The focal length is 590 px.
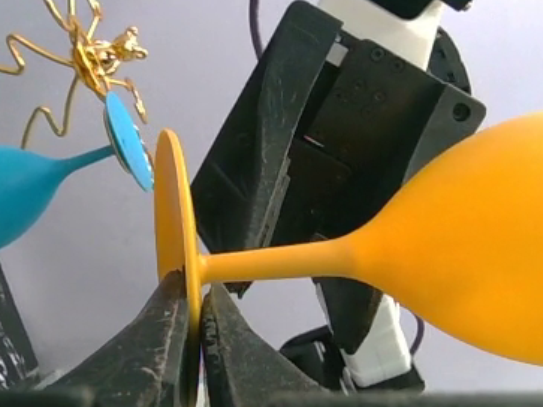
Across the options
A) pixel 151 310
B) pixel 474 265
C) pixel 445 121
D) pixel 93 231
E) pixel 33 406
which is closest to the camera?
pixel 33 406

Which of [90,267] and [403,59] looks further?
[90,267]

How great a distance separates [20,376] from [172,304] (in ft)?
2.409

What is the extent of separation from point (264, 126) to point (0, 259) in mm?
721

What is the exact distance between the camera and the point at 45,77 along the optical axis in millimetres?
840

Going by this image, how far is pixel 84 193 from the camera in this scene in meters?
0.841

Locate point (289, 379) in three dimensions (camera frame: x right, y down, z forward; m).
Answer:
(0.002, 0.025, 0.082)

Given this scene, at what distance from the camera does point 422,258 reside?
0.525 ft

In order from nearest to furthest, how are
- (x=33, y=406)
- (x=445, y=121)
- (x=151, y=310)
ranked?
1. (x=33, y=406)
2. (x=151, y=310)
3. (x=445, y=121)

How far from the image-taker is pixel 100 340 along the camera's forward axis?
0.848 metres

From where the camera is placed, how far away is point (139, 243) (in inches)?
33.25

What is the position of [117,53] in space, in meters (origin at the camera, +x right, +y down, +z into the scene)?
(-0.125, -0.122, 0.467)

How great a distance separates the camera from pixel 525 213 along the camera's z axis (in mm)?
154

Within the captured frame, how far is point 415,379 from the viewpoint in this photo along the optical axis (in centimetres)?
54.6

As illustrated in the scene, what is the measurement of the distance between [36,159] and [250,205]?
0.824 ft

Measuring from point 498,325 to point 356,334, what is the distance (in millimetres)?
62

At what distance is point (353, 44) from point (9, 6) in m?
0.768

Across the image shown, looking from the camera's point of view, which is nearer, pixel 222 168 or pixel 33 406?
pixel 33 406

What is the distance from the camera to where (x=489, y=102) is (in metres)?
0.851

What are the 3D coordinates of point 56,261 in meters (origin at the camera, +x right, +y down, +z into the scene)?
(-0.321, 0.086, 0.842)

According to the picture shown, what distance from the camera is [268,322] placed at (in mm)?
855

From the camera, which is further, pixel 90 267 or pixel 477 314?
pixel 90 267

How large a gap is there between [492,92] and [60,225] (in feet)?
2.112
